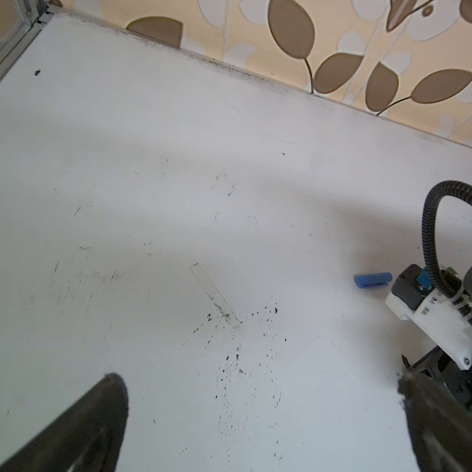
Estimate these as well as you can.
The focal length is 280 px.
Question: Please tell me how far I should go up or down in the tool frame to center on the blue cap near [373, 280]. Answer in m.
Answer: down: 0.148

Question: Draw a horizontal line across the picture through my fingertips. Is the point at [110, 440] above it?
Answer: no

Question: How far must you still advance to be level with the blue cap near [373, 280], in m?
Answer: 0.258

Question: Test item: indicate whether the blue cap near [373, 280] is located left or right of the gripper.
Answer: right

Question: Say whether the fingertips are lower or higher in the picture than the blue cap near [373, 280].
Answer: lower

